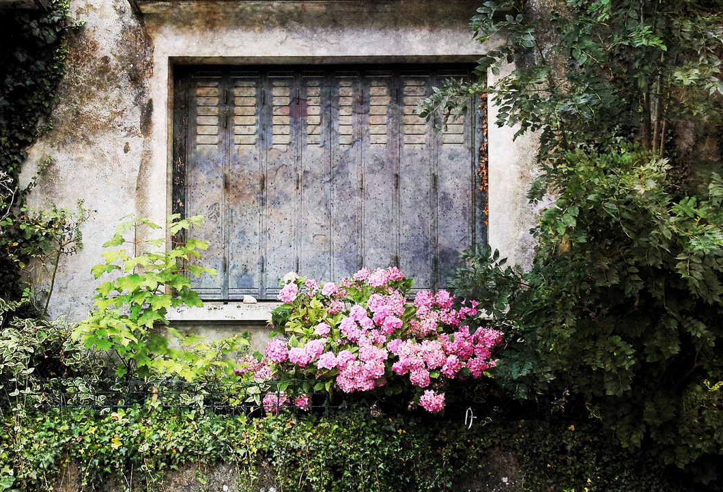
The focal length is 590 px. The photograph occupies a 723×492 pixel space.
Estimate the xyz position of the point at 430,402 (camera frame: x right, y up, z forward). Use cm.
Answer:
(44, -100, 374)

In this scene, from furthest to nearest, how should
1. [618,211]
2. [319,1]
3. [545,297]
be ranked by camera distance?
[319,1]
[545,297]
[618,211]

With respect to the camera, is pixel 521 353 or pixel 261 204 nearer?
pixel 521 353

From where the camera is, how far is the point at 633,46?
12.2 feet

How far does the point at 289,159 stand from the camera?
5.34m

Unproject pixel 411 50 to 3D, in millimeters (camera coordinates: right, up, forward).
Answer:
(436, 1706, 5086)

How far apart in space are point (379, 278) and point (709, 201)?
2.17m

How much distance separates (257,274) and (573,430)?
2.90m

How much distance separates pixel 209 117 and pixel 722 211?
13.5 ft

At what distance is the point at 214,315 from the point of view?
5.03 metres

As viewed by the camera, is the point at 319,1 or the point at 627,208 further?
the point at 319,1

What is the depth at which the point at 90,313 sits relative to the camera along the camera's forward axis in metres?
4.87

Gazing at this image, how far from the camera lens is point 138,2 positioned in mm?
4904

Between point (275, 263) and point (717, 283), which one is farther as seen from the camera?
point (275, 263)

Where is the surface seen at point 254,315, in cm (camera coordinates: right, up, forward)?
(-91, -59, 503)

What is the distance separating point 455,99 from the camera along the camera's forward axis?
4.59 metres

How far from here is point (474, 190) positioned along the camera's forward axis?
5.31 metres

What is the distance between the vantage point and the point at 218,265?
5.32 m

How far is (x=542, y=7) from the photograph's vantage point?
16.5ft

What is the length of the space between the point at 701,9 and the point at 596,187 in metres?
1.72

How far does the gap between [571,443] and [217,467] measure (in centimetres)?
234

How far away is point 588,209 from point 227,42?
136 inches

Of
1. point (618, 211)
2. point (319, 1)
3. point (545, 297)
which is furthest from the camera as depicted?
point (319, 1)
